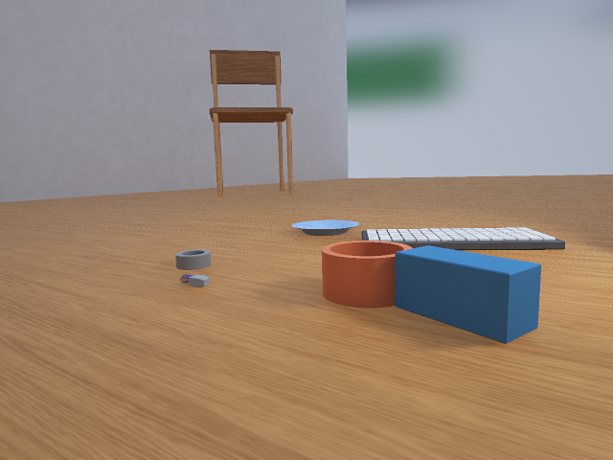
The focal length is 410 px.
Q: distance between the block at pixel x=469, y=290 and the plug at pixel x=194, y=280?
About 29.8 cm.
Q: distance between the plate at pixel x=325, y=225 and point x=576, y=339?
About 62.0 cm.
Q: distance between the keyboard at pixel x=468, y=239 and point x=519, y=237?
About 7.9 cm.
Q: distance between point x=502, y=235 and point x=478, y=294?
About 39.5 cm.
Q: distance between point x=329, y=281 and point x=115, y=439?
About 23.9 cm.
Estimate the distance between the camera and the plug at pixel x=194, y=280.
About 46.9 cm.
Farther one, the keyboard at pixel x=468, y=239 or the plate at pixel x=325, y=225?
The plate.
